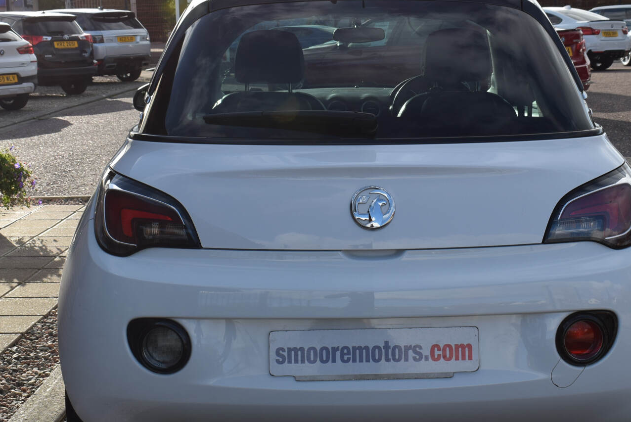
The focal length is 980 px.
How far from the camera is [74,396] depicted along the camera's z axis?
275 centimetres

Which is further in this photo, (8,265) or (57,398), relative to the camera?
(8,265)

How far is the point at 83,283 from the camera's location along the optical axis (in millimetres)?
2683

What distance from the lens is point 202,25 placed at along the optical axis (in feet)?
10.3

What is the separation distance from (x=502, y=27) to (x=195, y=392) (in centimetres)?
149

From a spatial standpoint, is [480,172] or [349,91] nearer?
[480,172]

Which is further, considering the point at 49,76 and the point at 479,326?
the point at 49,76

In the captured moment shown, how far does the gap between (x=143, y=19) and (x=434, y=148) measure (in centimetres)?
4339

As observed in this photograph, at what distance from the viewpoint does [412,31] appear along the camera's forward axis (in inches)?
130

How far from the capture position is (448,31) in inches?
124

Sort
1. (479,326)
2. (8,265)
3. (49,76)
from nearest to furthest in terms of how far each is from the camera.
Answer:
(479,326) < (8,265) < (49,76)

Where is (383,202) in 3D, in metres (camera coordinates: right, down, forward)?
(0.18, -0.02, 2.54)

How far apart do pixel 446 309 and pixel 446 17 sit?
108 centimetres

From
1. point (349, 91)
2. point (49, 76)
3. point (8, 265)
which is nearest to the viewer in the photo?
point (349, 91)

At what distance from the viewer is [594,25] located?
79.6 feet

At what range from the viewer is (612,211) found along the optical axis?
2606 millimetres

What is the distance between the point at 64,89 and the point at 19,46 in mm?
3782

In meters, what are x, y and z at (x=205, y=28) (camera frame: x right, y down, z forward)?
(-0.35, -0.58, 3.13)

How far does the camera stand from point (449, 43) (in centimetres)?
316

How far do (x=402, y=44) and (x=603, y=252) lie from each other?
1278mm

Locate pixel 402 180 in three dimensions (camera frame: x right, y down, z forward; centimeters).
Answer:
(23, -8, 256)

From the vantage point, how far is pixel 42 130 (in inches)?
556

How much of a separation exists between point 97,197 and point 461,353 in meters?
1.15
